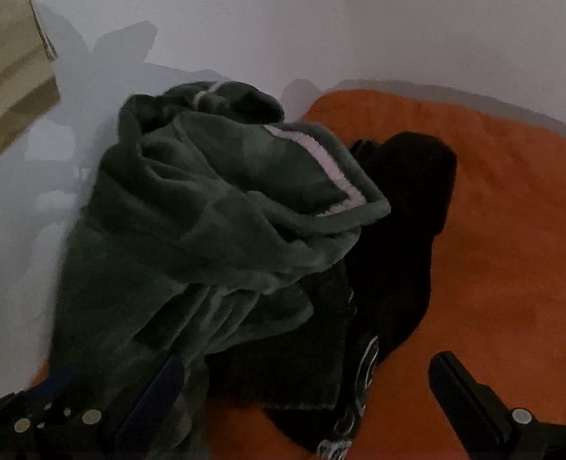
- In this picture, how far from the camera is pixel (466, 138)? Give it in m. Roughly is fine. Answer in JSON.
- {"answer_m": 0.53}
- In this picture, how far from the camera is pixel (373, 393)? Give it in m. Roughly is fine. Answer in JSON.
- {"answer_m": 0.25}
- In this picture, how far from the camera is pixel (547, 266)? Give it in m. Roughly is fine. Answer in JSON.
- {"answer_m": 0.28}
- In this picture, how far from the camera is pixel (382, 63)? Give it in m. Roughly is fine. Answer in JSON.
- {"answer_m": 0.88}
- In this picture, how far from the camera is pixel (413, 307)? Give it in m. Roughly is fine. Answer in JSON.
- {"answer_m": 0.28}
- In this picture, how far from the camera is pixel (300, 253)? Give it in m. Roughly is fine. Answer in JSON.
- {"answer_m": 0.25}
